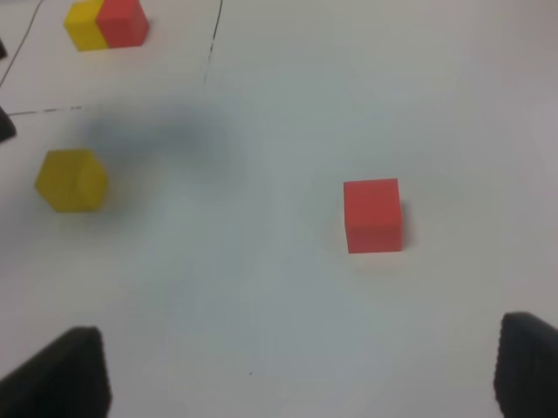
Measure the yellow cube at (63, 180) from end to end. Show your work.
Actual size ≈ 5.4 cm
Opposite edges: (36, 180), (108, 180)
Apparent size = 108 - 36 = 72 px
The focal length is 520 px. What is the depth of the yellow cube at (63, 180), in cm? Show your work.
Depth = focal length · actual size / apparent size = 520 · 5.4 / 72 = 39.0 cm
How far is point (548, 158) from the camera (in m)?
0.40
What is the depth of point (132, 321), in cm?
35.2
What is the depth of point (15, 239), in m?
0.41
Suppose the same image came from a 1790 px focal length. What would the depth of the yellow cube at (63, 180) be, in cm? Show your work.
Depth = focal length · actual size / apparent size = 1790 · 5.4 / 72 = 134.2 cm
